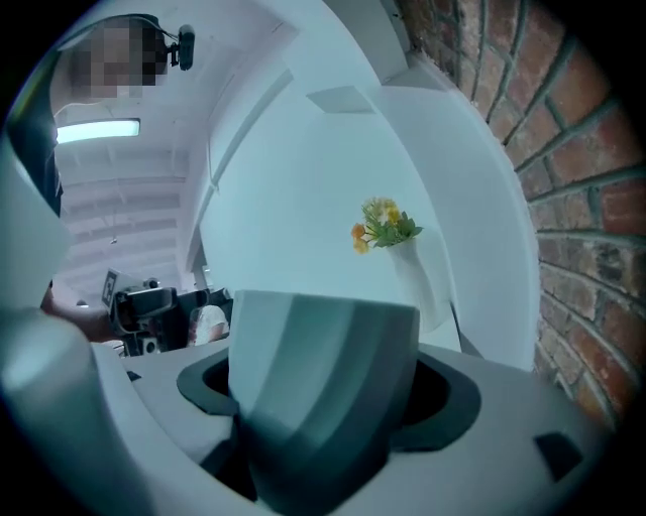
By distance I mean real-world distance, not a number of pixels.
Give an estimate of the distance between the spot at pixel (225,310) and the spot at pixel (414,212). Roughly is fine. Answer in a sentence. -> It comes to 168 cm.
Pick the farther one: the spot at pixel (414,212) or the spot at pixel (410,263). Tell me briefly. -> The spot at pixel (414,212).
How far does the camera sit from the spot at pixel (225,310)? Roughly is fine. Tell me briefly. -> Maybe 133 cm.
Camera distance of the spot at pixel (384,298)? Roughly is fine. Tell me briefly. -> 52 cm.
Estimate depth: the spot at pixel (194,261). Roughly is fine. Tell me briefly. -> Roughly 311 cm.
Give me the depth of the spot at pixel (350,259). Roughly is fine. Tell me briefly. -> Estimated at 58 cm.
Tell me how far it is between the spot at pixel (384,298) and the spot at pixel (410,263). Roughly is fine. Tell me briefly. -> Straight line: 24 cm.
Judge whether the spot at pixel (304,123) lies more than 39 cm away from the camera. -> Yes.
